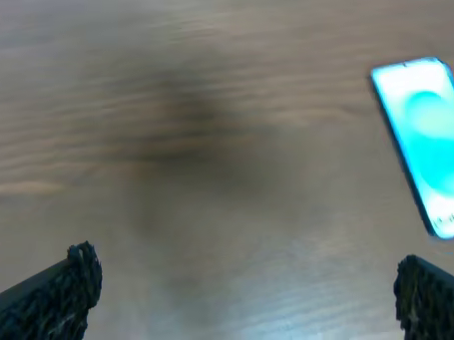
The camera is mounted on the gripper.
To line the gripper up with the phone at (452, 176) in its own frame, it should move 18 cm to the right and 6 cm down.
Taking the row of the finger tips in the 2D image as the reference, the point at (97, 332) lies below it.
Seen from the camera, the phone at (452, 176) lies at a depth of 28 cm.
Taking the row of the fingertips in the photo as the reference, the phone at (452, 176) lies above it.
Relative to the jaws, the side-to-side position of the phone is 18 cm to the right.
